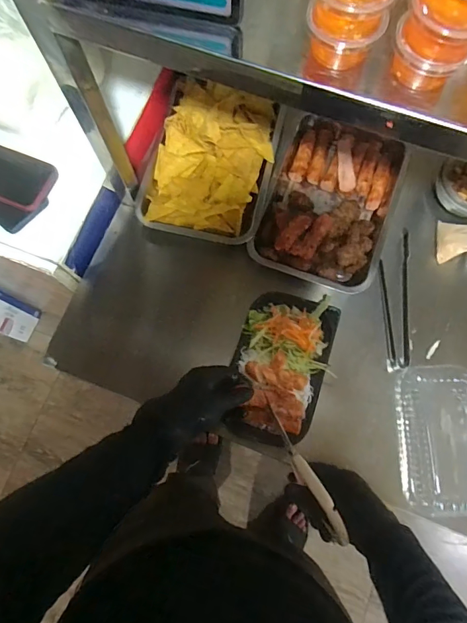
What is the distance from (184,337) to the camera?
1189mm

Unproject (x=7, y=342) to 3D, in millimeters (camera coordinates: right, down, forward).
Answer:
(-842, 115, 1537)

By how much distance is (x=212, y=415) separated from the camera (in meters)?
0.537

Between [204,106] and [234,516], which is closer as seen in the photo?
[204,106]

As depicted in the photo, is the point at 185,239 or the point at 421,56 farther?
the point at 185,239

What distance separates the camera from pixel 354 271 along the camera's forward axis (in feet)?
2.190

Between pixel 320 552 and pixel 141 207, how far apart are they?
1.211 m

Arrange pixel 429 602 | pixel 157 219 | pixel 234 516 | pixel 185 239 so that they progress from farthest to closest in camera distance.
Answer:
pixel 234 516 > pixel 185 239 > pixel 157 219 > pixel 429 602

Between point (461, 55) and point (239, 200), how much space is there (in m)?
0.422

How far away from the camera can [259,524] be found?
133.6 centimetres

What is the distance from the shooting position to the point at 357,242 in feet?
2.208

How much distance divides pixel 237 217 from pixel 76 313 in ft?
1.028

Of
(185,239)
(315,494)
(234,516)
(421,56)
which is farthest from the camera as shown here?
(234,516)

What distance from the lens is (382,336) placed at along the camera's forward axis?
0.663 m

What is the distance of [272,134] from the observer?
71.5 cm

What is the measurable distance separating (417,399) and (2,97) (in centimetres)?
75.9

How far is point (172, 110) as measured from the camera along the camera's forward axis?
0.732 metres

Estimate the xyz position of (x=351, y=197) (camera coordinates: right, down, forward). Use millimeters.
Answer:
(207, -200, 723)

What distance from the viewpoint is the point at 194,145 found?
2.252ft

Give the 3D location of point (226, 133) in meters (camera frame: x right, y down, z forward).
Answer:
(-0.012, -0.296, 0.687)

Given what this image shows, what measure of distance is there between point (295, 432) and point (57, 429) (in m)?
1.222

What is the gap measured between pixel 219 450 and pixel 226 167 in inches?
39.03

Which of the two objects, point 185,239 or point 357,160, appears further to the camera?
point 185,239
